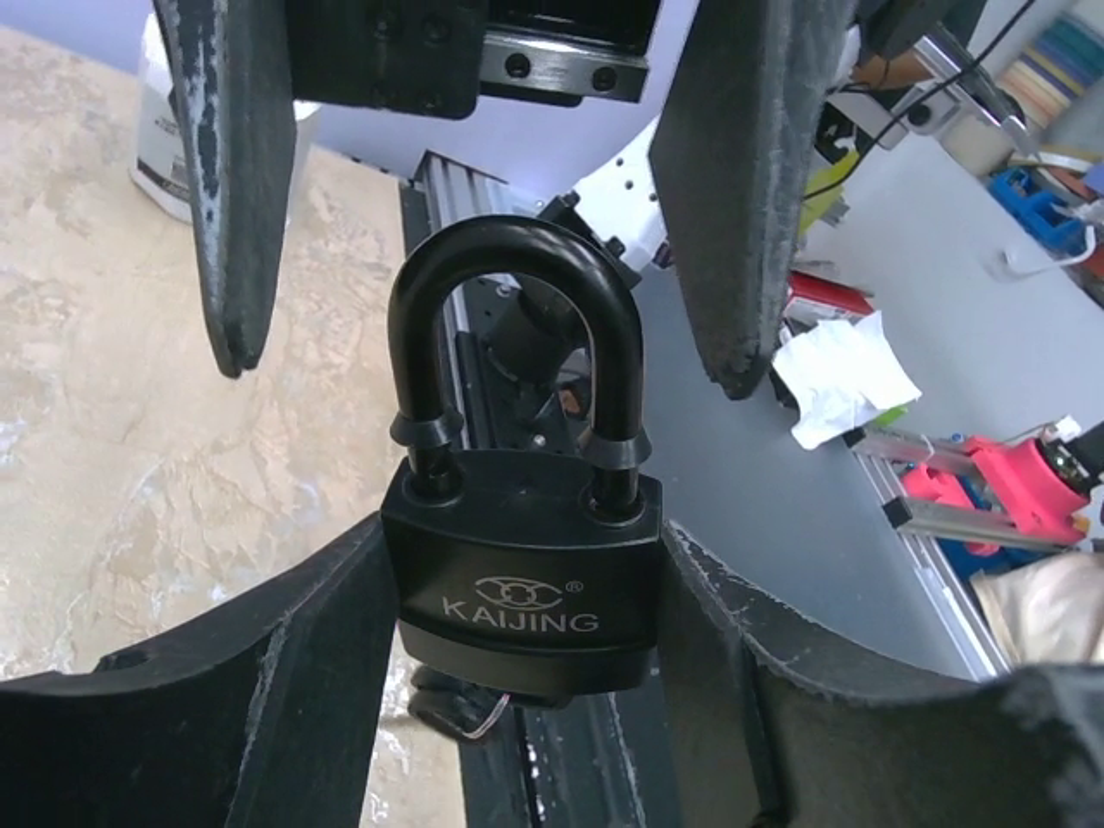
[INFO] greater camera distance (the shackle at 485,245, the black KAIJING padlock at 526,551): black KAIJING padlock
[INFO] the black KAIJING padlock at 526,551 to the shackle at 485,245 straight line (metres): 0.053
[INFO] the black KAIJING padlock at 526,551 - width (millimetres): 42
